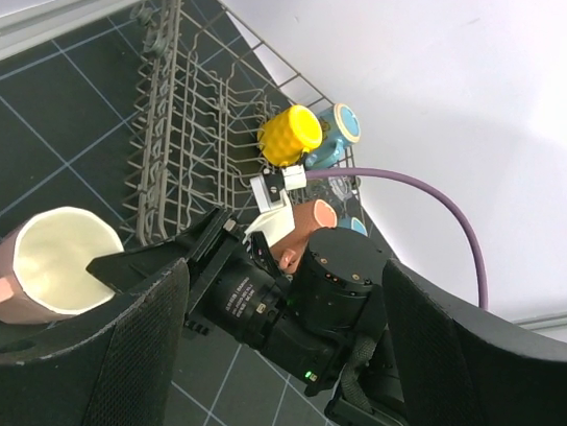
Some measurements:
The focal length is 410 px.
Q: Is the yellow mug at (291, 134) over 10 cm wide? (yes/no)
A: No.
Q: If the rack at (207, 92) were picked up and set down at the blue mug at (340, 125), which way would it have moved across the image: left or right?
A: Right.
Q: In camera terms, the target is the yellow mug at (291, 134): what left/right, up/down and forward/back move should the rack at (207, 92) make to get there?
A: 13.6 cm to the right / 6.5 cm down / 1.7 cm forward.
